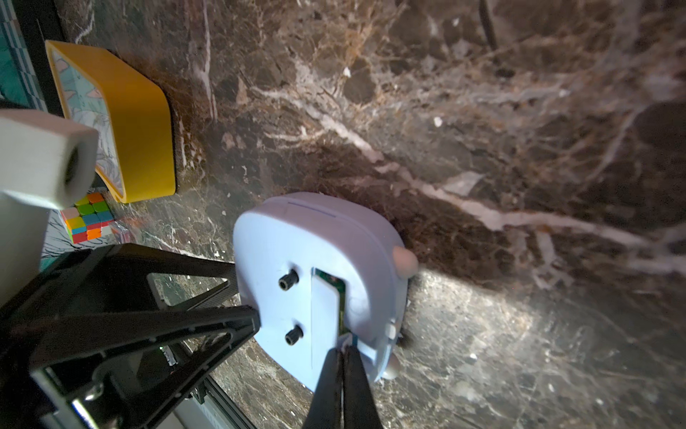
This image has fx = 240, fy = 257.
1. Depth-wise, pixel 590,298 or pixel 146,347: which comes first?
pixel 590,298
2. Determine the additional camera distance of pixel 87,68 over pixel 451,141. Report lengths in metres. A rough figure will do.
around 0.10 m
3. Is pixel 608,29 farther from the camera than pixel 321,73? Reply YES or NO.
NO
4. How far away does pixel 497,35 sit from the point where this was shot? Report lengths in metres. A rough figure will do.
around 0.08 m
